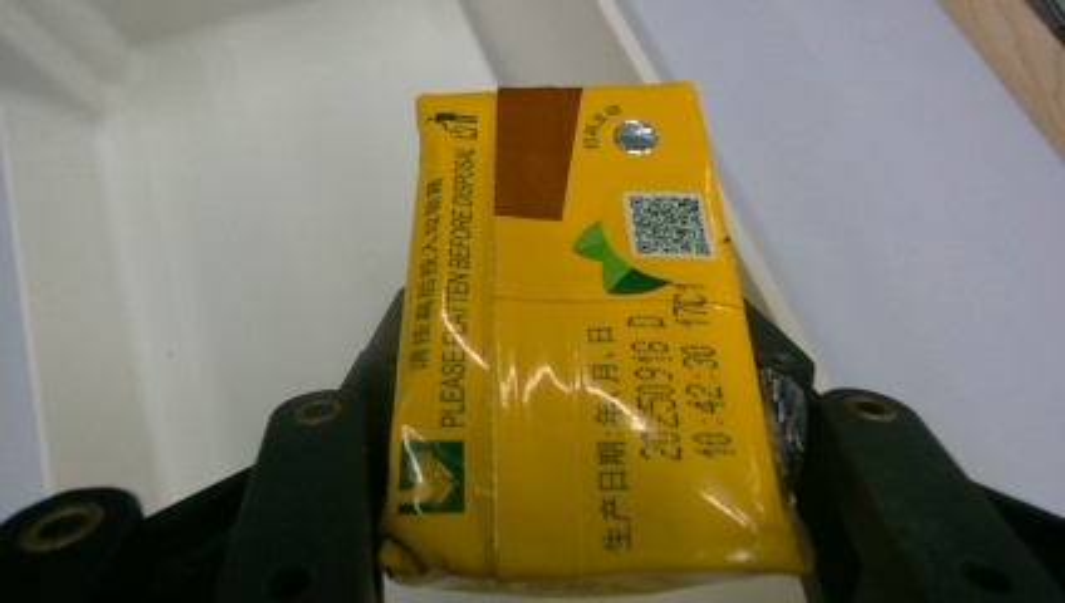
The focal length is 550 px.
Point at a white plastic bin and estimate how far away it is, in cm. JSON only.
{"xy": [237, 189], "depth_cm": 22.5}
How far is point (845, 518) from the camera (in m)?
0.062
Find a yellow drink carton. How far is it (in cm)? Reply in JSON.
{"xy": [578, 340], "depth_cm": 7.3}
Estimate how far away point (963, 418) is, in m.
0.203
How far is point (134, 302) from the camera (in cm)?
20.9
